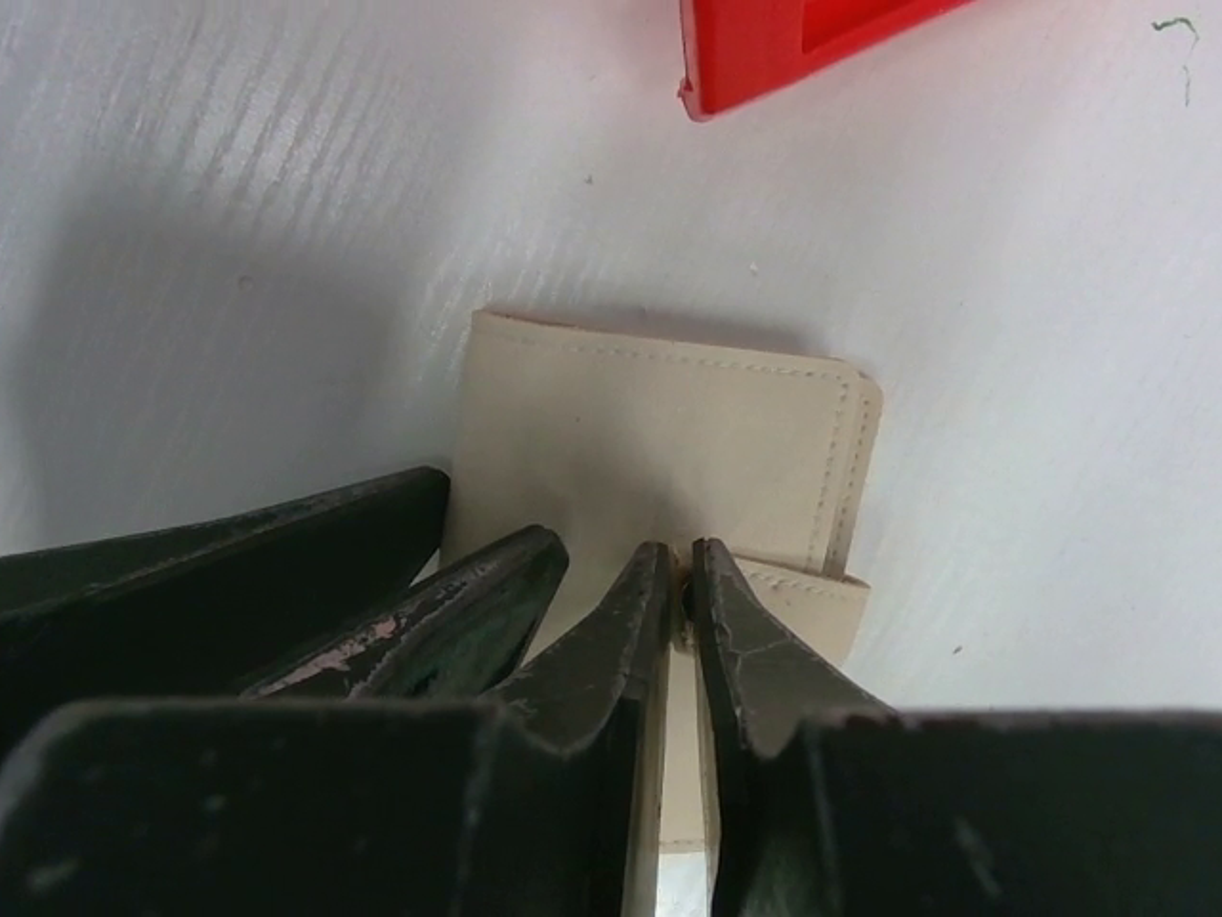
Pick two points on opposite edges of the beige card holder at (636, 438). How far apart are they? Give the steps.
Actual size ≈ 7.8 cm
Opposite edges: (453, 475), (853, 520)
Size in the image = √((853 - 453)² + (520 - 475)²) = 403 px
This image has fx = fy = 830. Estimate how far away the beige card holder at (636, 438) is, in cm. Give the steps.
Depth = focal length × actual size / size in the image = 830 × 7.8 / 403 = 16.1 cm
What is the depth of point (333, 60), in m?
0.130
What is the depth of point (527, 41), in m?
0.136
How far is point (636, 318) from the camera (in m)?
0.152
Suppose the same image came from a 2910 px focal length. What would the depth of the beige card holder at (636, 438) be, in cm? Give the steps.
Depth = focal length × actual size / size in the image = 2910 × 7.8 / 403 = 56.3 cm
